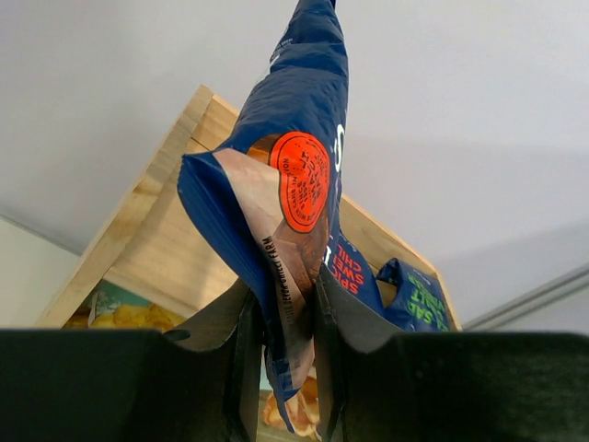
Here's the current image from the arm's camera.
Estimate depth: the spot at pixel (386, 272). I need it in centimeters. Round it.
42 centimeters
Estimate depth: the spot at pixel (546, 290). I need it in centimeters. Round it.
75 centimeters
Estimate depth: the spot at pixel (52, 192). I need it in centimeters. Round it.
60 centimeters
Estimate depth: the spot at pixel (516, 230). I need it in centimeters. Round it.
65 centimeters
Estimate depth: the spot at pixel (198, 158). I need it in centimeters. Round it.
8 centimeters
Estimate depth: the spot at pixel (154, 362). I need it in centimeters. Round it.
4 centimeters
